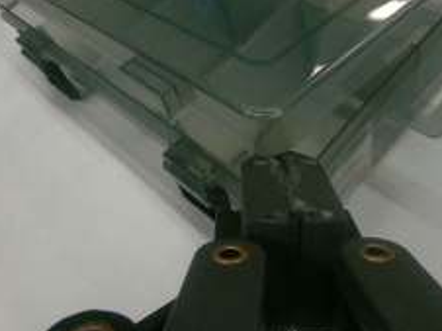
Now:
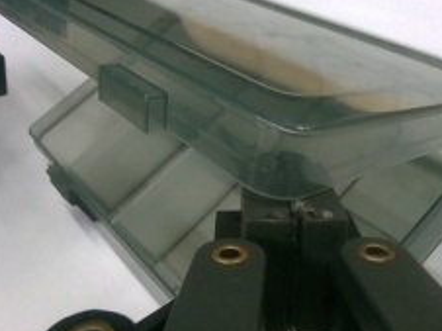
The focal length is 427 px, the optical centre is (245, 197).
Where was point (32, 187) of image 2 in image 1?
[1, 78]
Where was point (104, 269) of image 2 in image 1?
[86, 145]
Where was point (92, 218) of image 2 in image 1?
[70, 96]
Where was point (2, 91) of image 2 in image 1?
moved
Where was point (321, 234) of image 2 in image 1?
on the gripper
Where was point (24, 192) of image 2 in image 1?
out of view
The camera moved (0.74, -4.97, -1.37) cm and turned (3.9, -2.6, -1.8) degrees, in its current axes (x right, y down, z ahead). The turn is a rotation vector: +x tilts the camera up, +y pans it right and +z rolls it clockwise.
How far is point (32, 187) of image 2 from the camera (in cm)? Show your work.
Same point in image 1: (1, 78)
Lens distortion: small
Corrected for the turn = (1, 78) rotated by (-3.9, 2.6, 1.8) degrees = (33, 104)
Parallax in y = 104 − 187 = -83 px
Pixels from centre = 104 − 197 = -93 px
Depth = (focal length × move down − pixels from centre × move ahead) ÷ parallax = (427 × (-4.97) − (-93) × (-1.37)) ÷ (-83) = (-2122.19 − 127.41) ÷ (-83) = -2249.6 ÷ (-83) = 27.1 cm
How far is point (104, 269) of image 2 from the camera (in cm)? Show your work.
Same point in image 1: (86, 145)
Lens distortion: small
Corrected for the turn = (86, 145) rotated by (-3.9, 2.6, 1.8) degrees = (110, 170)
Parallax in y = 170 − 269 = -99 px
Pixels from centre = 170 − 197 = -27 px
Depth = (focal length × move down − pixels from centre × move ahead) ÷ parallax = (427 × (-4.97) − (-27) × (-1.37)) ÷ (-99) = (-2122.19 − 36.99) ÷ (-99) = -2159.18 ÷ (-99) = 21.8 cm
